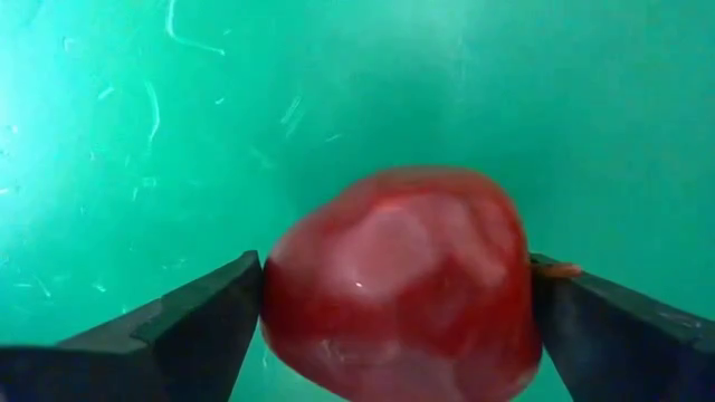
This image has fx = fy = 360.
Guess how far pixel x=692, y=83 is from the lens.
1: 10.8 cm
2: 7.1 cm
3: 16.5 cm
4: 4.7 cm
1: 10.8 cm
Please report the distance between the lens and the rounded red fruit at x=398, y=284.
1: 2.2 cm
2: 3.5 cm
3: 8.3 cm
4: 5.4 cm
3: 8.3 cm
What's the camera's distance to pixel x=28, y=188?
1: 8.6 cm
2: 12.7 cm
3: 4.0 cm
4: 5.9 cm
2: 12.7 cm
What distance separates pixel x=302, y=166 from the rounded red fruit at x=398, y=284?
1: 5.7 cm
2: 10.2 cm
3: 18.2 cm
1: 5.7 cm
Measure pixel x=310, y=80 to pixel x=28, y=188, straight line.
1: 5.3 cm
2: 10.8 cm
2: 10.8 cm
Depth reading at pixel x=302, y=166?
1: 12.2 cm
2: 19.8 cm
1: 12.2 cm
